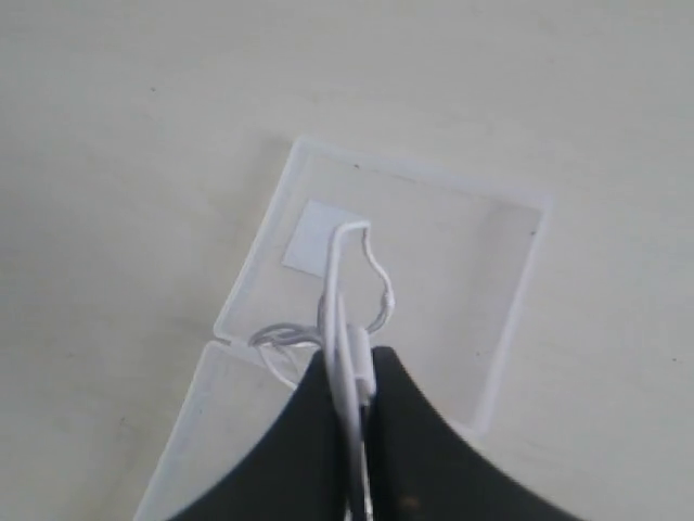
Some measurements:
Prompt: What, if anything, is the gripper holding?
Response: The gripper is holding a bundled white cable or cord.

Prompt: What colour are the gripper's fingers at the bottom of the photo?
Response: The gripper's fingers are black.

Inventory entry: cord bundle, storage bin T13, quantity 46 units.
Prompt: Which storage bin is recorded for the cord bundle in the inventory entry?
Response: The recorded storage bin is T13.

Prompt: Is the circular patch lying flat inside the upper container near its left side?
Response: The patch is four-sided, not circular.

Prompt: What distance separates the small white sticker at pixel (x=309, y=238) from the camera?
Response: The depth is 0.232 m.

